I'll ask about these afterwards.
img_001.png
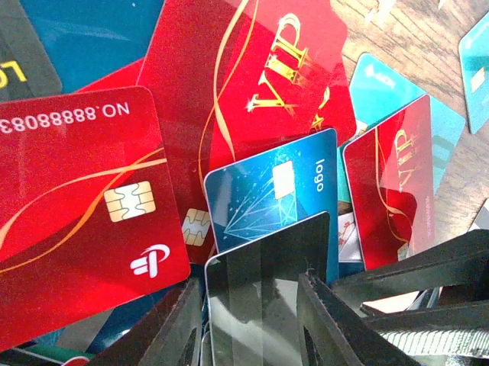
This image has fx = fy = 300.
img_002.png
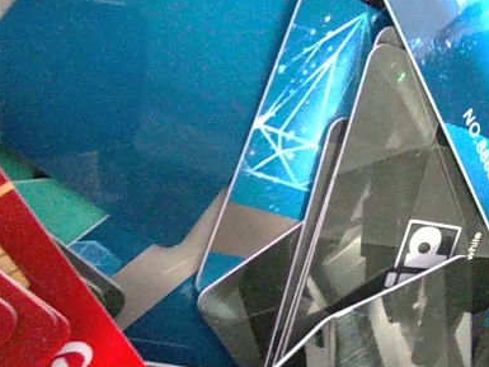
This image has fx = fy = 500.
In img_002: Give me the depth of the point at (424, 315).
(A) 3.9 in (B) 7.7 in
(A)
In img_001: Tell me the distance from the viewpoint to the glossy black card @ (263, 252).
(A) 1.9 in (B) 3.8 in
(B)
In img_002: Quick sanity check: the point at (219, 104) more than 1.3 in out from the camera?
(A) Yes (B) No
(A)
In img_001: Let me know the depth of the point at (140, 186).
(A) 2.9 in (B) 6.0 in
(A)
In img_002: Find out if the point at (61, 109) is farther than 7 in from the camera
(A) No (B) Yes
(A)
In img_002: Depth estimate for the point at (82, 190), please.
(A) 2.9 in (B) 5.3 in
(A)
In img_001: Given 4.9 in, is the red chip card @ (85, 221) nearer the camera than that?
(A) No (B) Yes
(B)
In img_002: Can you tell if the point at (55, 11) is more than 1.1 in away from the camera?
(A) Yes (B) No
(A)
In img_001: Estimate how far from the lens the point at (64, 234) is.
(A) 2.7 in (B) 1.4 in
(A)
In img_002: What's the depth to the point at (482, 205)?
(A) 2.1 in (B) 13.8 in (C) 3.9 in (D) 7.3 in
(C)
